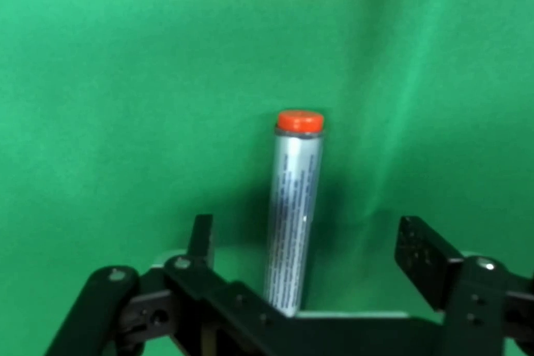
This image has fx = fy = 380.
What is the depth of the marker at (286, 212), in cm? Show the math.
Actual size ≈ 1.7 cm
Edges: (269, 211), (313, 214)
Size in pixels = √((313 - 269)² + (214 - 211)²) = 44 px
Distance from the camera = focal length × actual size / size in pixels = 380 × 1.7 / 44 = 14.7 cm
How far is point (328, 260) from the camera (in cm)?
17.6
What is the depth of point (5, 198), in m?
0.163
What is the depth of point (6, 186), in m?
0.161
